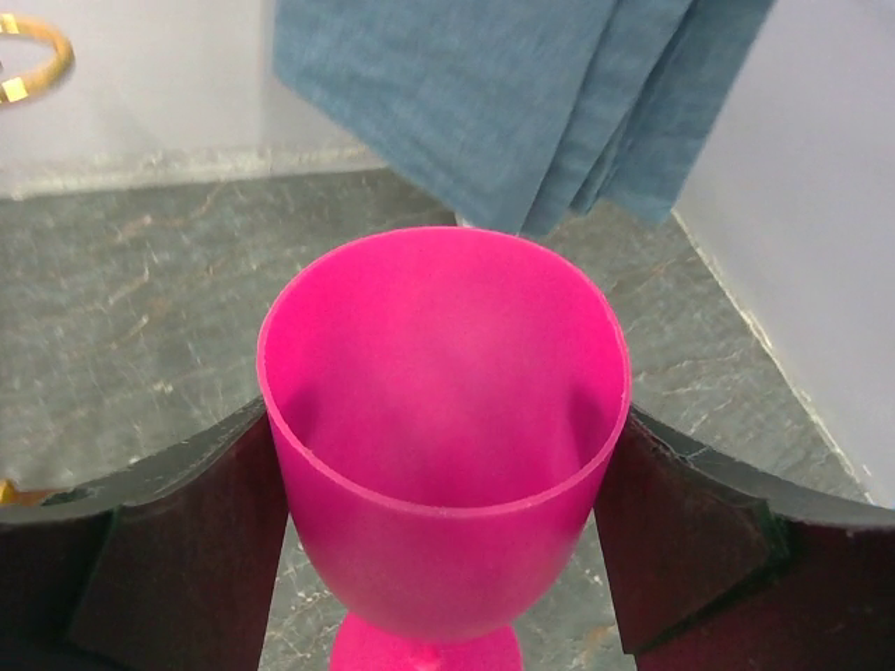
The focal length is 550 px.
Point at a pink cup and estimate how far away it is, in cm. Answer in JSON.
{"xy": [445, 369], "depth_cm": 15.5}
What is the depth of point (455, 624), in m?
0.112
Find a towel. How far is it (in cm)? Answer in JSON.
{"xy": [526, 111], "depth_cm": 21.7}
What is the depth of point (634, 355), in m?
0.437
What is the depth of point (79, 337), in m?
0.384
